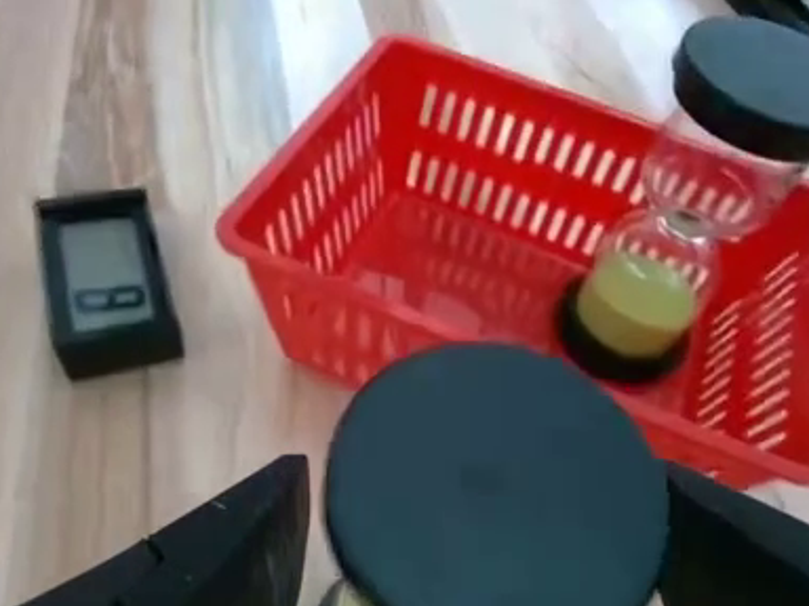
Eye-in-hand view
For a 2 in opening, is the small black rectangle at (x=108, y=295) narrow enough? Yes
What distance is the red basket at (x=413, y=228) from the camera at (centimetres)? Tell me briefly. In camera coordinates, the red basket at (x=413, y=228) has a depth of 25.5 cm.
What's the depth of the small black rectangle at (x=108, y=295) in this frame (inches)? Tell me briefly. The small black rectangle at (x=108, y=295) has a depth from the camera of 8.0 in.
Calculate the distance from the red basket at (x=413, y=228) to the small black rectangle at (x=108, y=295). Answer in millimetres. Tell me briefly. Straight-line distance, the red basket at (x=413, y=228) to the small black rectangle at (x=108, y=295): 109 mm.
